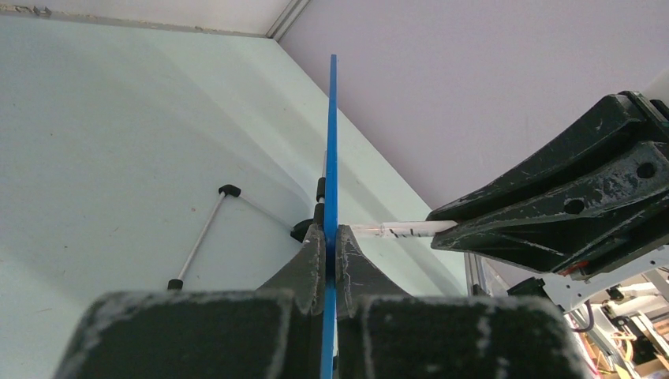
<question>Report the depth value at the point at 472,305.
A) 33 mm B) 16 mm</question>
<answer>A)</answer>
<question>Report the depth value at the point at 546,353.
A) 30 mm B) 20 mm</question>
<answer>A)</answer>
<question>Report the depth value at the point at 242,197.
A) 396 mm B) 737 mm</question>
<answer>A)</answer>
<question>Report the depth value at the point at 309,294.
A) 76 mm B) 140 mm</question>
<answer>A)</answer>
